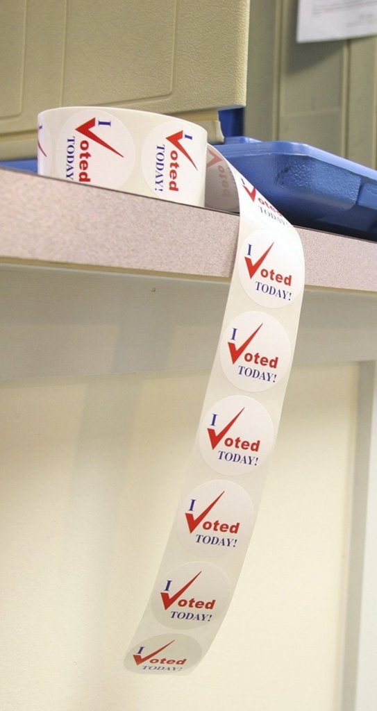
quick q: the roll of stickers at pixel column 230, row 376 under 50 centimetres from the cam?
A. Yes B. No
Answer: B.
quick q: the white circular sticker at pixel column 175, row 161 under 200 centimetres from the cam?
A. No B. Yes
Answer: B.
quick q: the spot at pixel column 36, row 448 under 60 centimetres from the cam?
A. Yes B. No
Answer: B.
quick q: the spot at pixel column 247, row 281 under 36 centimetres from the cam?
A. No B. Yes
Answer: A.
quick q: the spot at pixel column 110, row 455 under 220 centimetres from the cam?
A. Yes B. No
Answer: A.
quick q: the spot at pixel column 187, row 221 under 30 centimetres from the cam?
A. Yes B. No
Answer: B.
